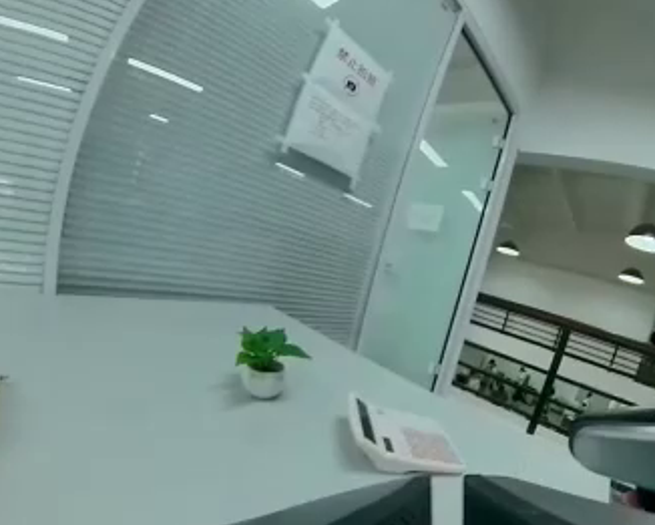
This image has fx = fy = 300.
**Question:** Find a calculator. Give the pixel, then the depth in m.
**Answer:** column 400, row 437, 0.3m

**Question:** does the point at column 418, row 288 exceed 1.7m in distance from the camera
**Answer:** Yep.

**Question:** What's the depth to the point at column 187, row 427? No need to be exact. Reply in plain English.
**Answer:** It's roughly 0.3m from the lens.

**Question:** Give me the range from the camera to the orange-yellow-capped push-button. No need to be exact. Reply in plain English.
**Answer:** I don't see any orange-yellow-capped push-button in this image.

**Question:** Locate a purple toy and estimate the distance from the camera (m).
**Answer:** I can't spot any purple toy.

